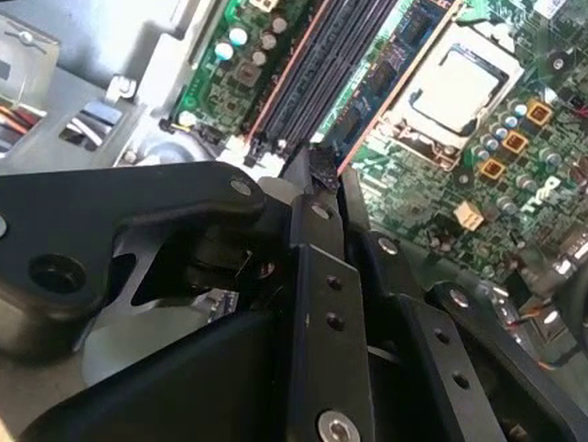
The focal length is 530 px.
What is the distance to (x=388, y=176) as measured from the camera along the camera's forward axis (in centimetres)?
29.4

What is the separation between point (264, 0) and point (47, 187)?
0.591ft

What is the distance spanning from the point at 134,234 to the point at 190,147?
214 millimetres

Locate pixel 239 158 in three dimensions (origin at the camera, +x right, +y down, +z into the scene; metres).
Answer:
(-0.030, -0.035, 0.291)

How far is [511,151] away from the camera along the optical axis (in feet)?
0.934

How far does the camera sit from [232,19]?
0.247 metres

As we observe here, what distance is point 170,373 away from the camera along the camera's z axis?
6.9cm

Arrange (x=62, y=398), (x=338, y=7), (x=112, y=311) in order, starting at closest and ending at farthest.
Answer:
(x=62, y=398) < (x=112, y=311) < (x=338, y=7)

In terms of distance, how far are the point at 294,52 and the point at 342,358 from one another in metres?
0.187

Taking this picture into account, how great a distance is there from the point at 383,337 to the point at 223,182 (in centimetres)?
4.5

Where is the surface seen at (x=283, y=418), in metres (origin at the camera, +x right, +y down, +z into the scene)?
(-0.001, 0.024, 0.064)

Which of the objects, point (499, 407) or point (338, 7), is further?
point (338, 7)

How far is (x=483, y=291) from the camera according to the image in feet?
1.113

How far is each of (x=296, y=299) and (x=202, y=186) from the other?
0.034 meters

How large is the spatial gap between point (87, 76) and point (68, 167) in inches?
3.55

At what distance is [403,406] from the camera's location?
83 millimetres

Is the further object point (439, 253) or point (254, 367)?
point (439, 253)

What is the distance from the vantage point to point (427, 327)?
9.3 centimetres

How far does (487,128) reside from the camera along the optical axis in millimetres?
278

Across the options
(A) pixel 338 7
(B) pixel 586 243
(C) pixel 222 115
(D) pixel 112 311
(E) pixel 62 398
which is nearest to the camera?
(E) pixel 62 398

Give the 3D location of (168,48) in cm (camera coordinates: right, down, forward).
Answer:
(-6.2, -8.5, 26.0)

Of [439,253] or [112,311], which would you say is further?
[439,253]

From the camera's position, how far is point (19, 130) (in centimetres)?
28.0
